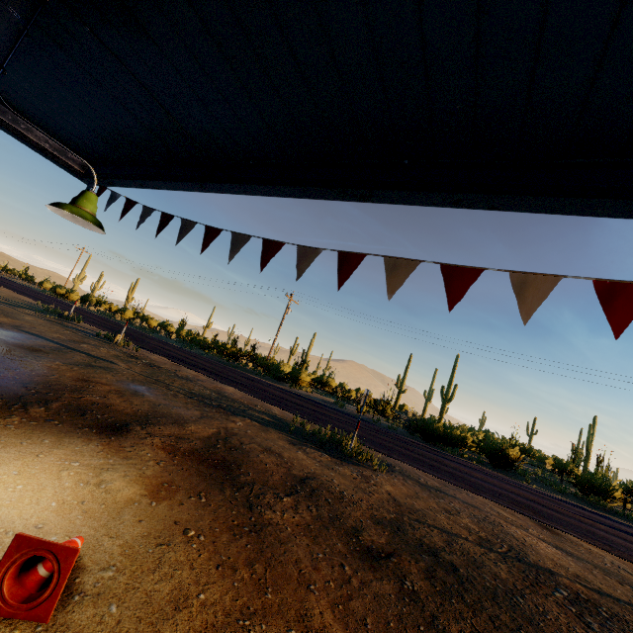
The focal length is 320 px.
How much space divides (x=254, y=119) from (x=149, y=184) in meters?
2.80

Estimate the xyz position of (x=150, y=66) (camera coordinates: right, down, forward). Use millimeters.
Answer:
(-1623, -2447, 3102)

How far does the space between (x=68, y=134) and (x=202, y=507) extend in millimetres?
6041

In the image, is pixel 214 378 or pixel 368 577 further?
pixel 214 378

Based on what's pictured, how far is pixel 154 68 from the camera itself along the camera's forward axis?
3.11 metres

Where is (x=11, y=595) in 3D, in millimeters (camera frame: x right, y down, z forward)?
(-1928, 1766, 2000)

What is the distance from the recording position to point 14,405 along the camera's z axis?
190 inches

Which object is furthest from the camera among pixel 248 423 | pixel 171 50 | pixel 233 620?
pixel 248 423

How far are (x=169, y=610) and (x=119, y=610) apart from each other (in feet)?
1.14

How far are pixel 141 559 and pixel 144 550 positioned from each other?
12cm

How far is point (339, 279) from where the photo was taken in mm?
3053

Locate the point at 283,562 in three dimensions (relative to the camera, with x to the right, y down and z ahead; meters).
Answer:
(-0.35, 2.61, 3.36)

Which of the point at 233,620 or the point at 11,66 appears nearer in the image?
the point at 233,620

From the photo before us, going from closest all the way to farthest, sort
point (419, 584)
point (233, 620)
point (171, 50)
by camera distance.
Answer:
point (233, 620), point (171, 50), point (419, 584)

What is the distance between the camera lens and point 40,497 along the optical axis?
3.08 m

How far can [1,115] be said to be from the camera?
5.00 metres

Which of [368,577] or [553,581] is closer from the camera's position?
[368,577]

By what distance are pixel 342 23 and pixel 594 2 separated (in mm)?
1391

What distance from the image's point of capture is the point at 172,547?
3004 millimetres

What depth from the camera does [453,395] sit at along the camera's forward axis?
40.7 meters

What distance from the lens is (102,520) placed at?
3.06m

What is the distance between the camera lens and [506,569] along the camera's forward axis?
4.84 meters

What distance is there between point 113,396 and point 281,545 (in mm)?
5279
